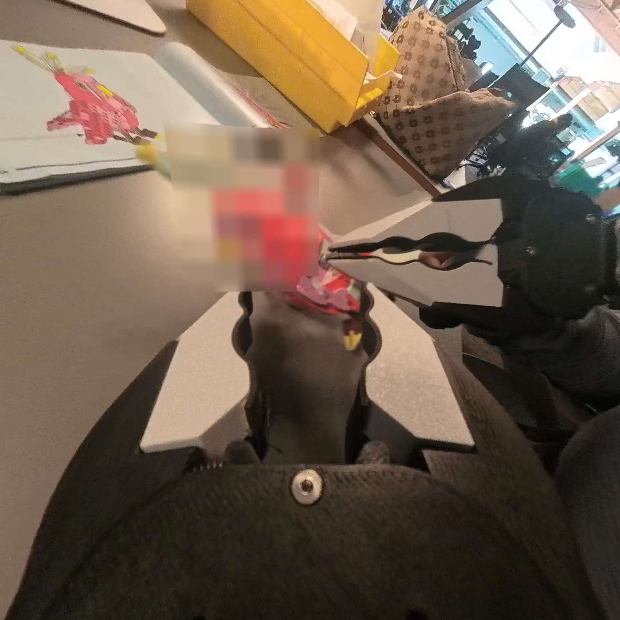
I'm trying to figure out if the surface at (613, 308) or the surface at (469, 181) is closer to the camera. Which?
the surface at (613, 308)
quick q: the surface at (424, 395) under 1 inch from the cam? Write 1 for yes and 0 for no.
0
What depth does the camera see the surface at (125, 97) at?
8.5 inches
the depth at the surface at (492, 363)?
17.3 inches
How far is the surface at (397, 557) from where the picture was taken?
1.6 inches
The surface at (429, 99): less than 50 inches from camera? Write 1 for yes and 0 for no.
1
